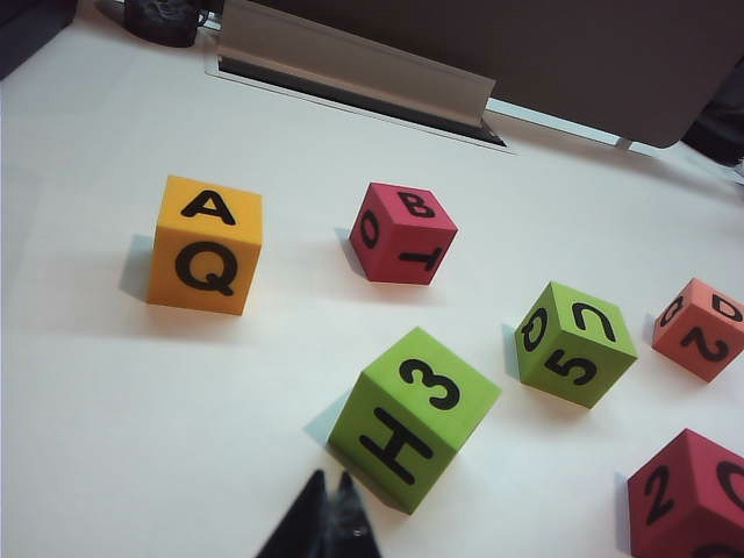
how much further forward from fingertips to the cube near 574,343
Roughly is fine. Write numbers in words.
nineteen centimetres

How far must the jaws travel forward to reach the level of the block near 207,233? Roughly is fine. Write numbers in words.
eighteen centimetres

For the next grasp on the block near 207,233, shift left or shift right?
left

Could you work out how far sideways the hand needs to shift to line up with the cube near 574,343? Roughly is fine. Write numbers in words.
right by twelve centimetres

